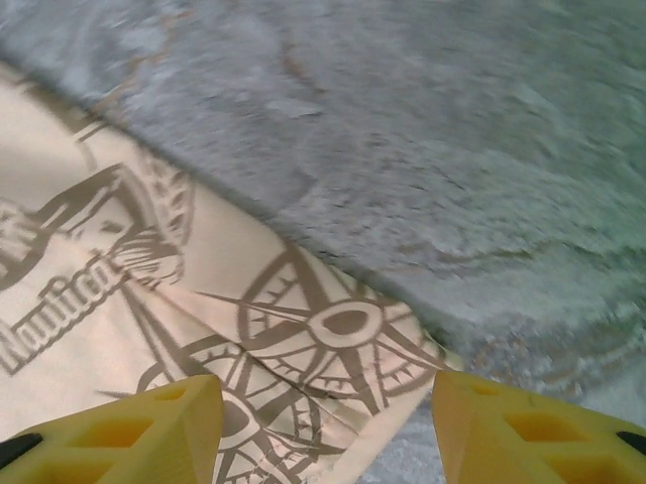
- Quick one: point column 408, row 75 or point column 590, row 463, which is farther out from the camera?
= point column 408, row 75
- Of point column 379, row 38 and point column 210, row 395, is the latter farther from the camera?
= no
- What's the range from the camera to point column 257, row 68? Give it in cm. No need to be exact.
= 11
